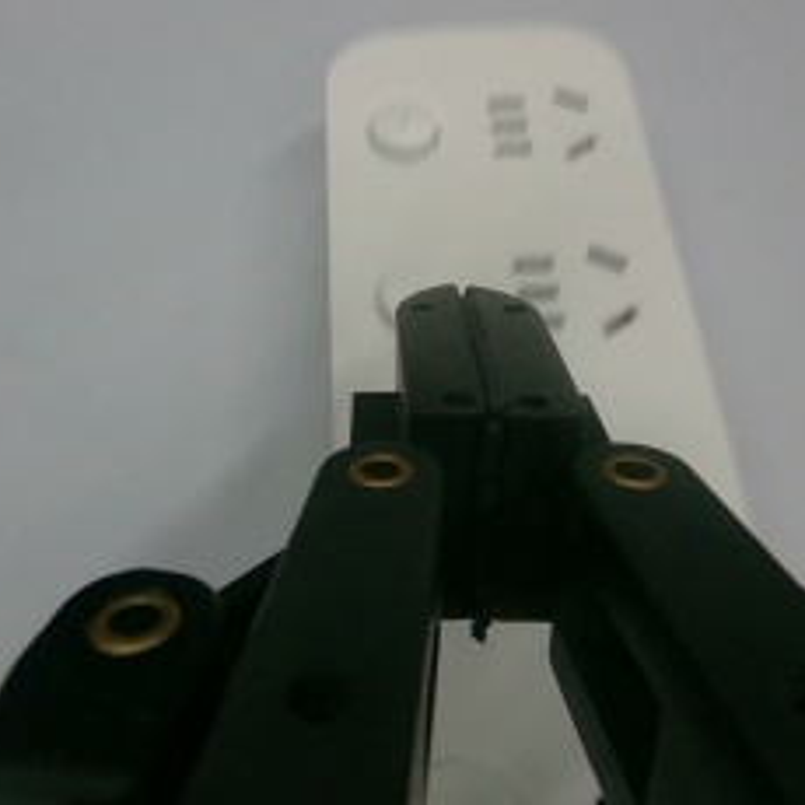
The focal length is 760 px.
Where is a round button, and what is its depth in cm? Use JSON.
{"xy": [404, 124], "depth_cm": 16.4}
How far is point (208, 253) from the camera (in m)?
0.185
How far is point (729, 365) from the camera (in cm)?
17.2
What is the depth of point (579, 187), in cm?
15.7
